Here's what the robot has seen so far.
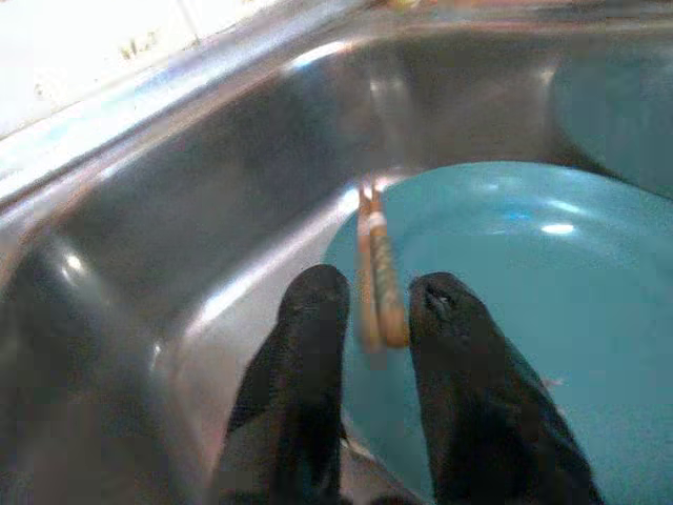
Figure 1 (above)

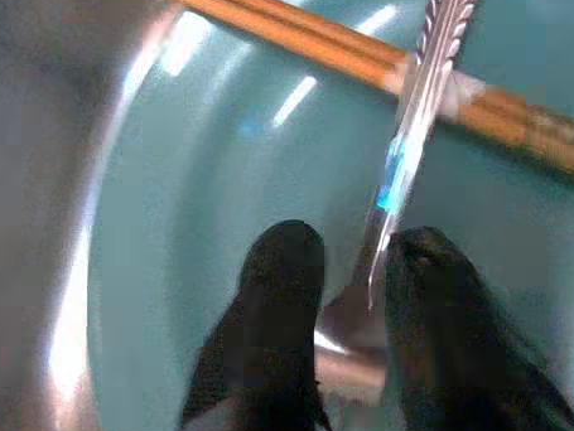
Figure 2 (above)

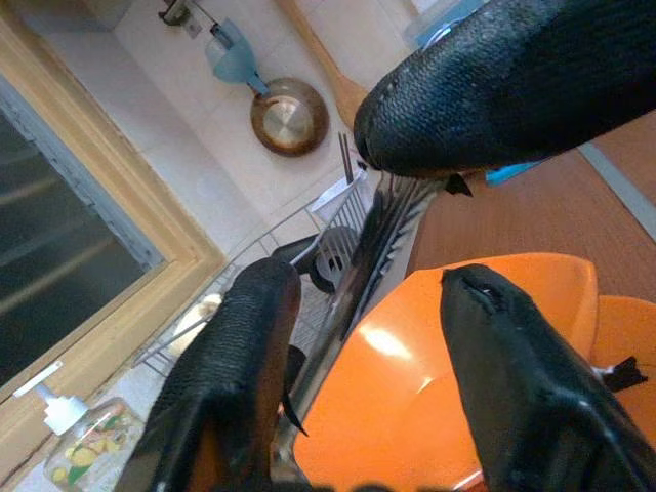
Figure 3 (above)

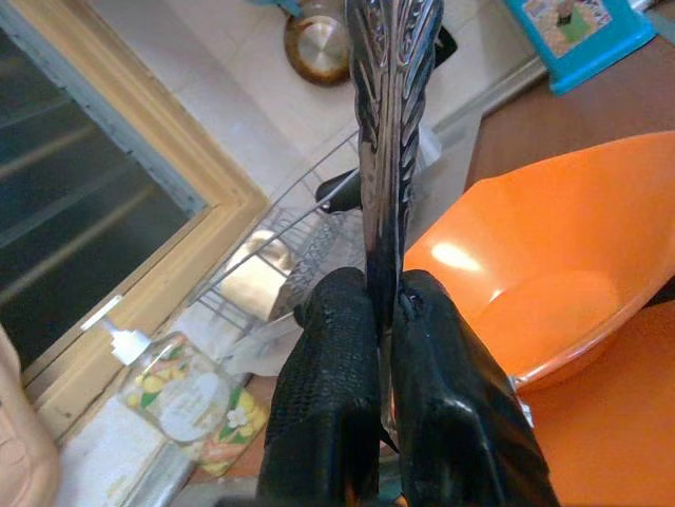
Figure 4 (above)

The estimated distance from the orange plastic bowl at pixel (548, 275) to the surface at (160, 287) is 466 mm.
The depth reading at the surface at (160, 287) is 554 mm.
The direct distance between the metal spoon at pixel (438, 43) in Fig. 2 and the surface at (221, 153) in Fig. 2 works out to 77 mm.
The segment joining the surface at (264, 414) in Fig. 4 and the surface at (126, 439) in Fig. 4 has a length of 160 mm.
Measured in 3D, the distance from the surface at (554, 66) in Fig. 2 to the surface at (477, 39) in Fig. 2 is 19 mm.
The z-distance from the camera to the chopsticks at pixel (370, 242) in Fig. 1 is 206 mm.
